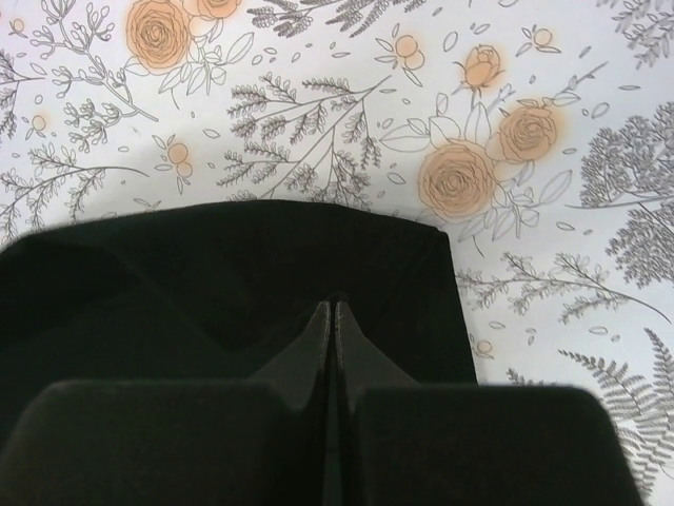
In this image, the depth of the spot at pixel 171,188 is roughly 0.243 m.
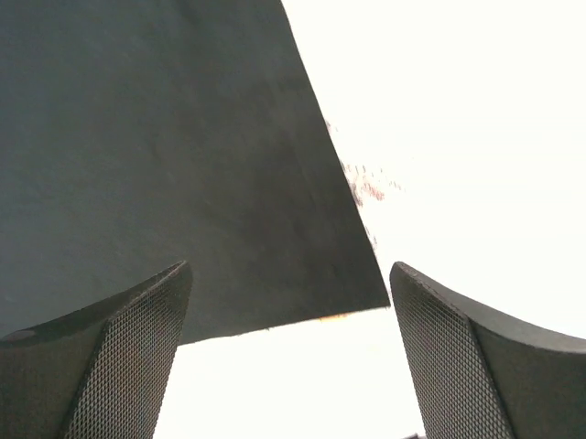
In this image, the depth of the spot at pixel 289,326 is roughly 0.224 m.
